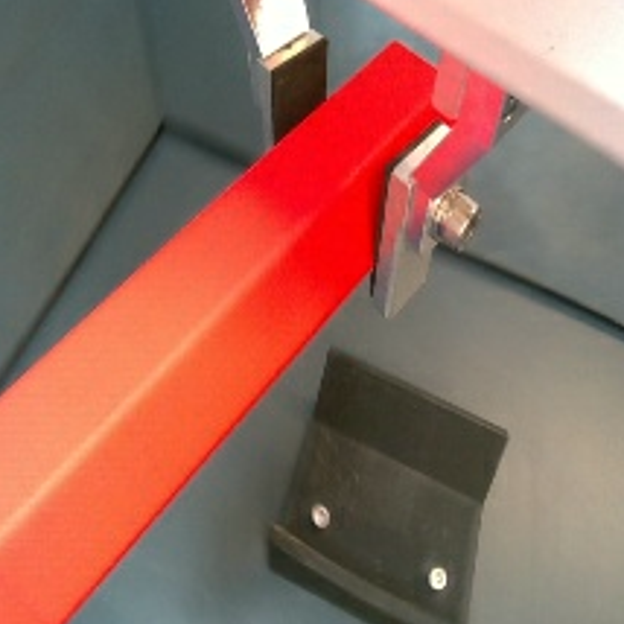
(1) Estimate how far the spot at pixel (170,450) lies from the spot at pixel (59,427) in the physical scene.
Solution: 25 millimeters
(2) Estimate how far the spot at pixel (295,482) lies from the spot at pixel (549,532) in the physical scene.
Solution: 168 millimeters
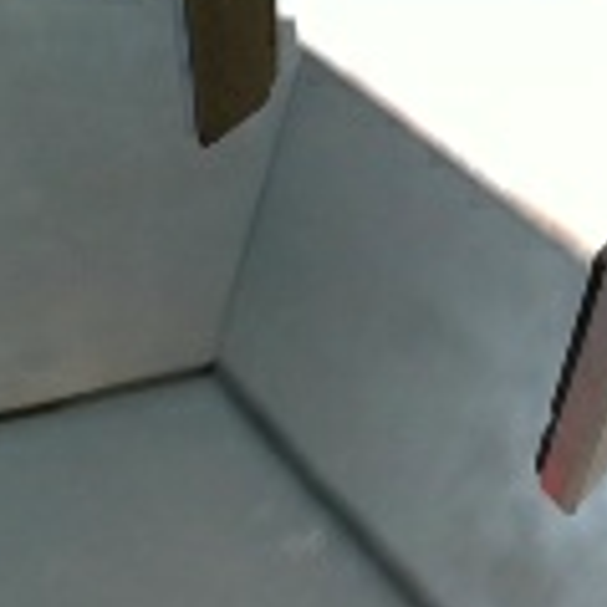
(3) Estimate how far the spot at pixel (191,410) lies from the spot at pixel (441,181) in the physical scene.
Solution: 215 millimeters
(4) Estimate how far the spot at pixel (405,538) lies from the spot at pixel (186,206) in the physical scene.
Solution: 230 millimeters
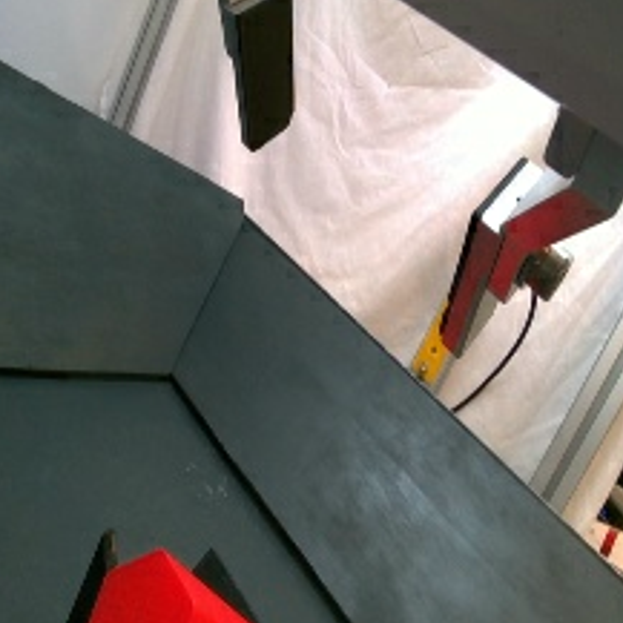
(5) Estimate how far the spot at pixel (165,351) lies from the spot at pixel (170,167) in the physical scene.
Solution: 171 millimeters
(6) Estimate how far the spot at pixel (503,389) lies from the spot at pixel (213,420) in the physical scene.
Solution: 356 millimeters
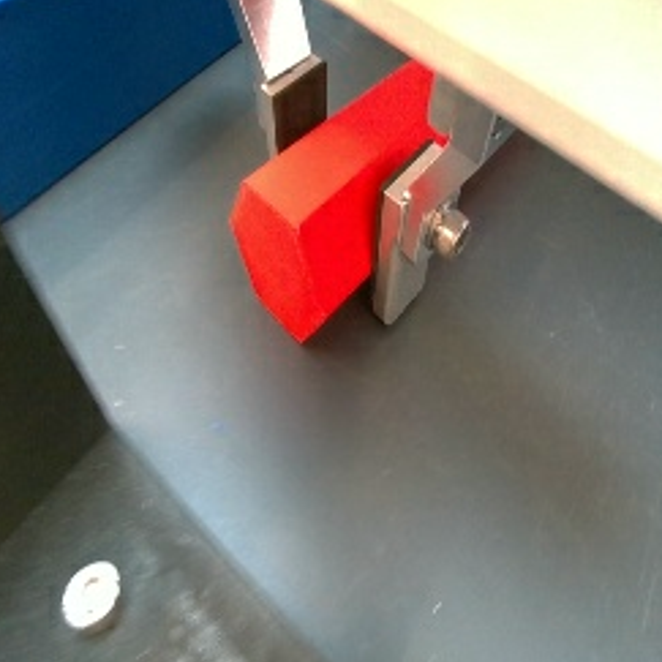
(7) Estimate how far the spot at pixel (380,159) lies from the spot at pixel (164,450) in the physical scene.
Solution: 86 millimeters
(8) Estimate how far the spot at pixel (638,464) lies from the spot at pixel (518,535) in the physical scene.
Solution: 42 millimeters
